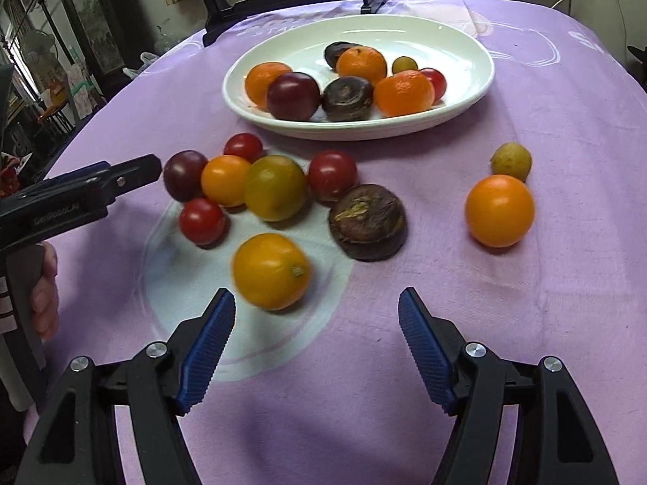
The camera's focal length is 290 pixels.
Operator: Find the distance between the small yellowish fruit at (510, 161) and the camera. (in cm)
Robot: 14.3 centimetres
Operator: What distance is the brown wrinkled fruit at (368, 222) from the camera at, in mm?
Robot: 140 millimetres
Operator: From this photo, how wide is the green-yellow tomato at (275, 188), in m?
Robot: 0.037 metres
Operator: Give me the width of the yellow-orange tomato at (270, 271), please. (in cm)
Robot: 3.8 centimetres
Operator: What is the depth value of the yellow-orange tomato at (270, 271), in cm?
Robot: 12.6 centimetres
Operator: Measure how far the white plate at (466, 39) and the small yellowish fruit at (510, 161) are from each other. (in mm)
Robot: 177 millimetres
